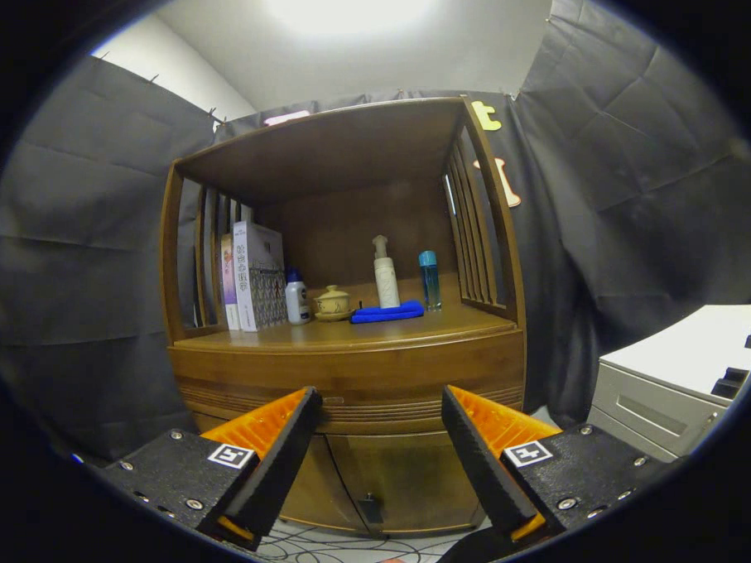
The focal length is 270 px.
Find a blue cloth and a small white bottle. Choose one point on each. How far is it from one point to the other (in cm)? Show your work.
Blue cloth: pixel (409, 309), depth: about 53.7 cm
Small white bottle: pixel (299, 317), depth: about 56.7 cm
Gap across the image: about 23.6 cm
Depth gap = 56.7 - 53.7 = 3.0 cm
Distance = sqrt(gap across the image^2 + depth gap^2) = sqrt(23.6^2 + 3.0^2) = 23.8 cm
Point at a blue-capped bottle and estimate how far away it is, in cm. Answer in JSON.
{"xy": [427, 259], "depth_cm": 62.0}
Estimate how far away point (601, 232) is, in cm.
76.8
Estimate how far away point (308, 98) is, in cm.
181.2
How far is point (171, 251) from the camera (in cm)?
38.5
